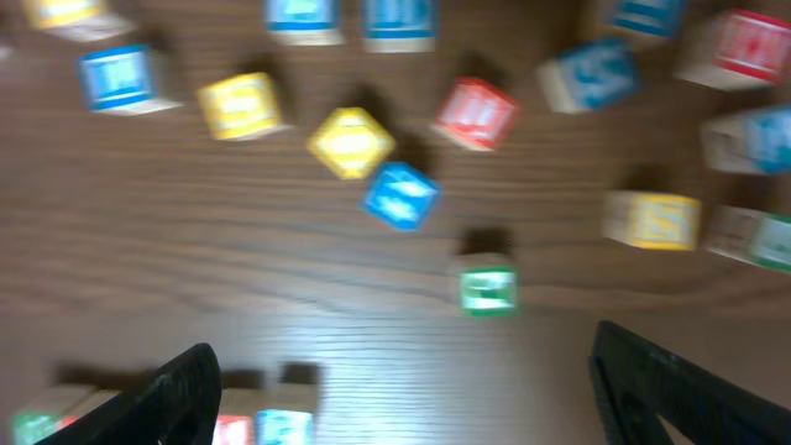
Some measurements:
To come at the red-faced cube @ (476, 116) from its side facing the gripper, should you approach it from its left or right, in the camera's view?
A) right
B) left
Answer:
B
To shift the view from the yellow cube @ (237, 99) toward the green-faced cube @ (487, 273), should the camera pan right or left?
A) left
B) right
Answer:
B
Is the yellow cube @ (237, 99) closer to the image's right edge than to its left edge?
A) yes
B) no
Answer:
B
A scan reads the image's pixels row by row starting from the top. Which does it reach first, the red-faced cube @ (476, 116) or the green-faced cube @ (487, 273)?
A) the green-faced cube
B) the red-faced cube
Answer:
B
